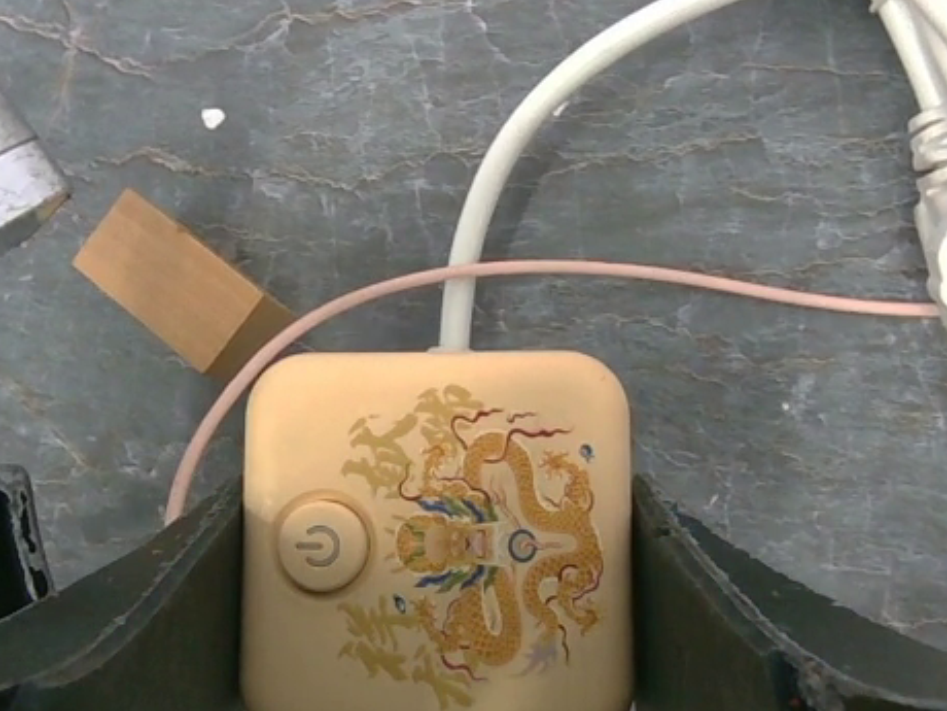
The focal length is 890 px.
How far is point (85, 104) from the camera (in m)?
0.26
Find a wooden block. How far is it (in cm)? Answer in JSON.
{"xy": [149, 264], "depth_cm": 22.2}
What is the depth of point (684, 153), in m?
0.22
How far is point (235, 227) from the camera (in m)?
0.25
